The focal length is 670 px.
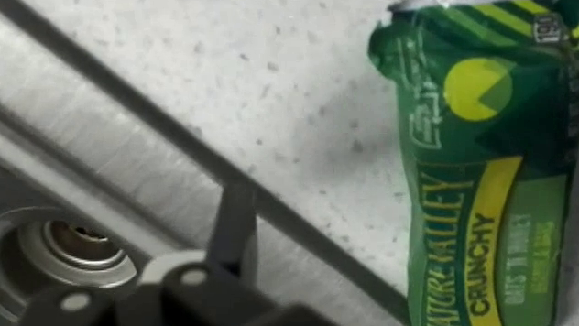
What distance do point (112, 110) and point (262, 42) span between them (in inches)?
1.77

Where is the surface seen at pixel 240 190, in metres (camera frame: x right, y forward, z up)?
(-0.011, 0.152, -0.006)

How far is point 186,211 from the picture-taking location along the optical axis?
0.195m

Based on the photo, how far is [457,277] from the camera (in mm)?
169

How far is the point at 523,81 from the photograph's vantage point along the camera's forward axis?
140mm

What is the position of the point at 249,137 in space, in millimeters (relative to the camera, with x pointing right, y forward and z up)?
(-11, 181, 7)

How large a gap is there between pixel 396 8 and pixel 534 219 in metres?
0.060

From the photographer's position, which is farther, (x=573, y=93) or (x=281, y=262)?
(x=281, y=262)

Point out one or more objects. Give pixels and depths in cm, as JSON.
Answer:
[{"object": "green Nature Valley bar", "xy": [487, 123], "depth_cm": 14.3}]

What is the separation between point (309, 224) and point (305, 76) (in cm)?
5.1

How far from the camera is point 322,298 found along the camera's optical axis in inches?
8.35

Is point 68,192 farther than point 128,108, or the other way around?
point 68,192

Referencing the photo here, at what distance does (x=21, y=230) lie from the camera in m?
0.410

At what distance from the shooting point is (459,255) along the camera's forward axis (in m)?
0.165

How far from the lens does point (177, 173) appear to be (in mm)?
187

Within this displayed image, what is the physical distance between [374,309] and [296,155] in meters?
0.063

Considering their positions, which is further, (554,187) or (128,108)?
(128,108)

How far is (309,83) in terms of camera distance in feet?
0.554
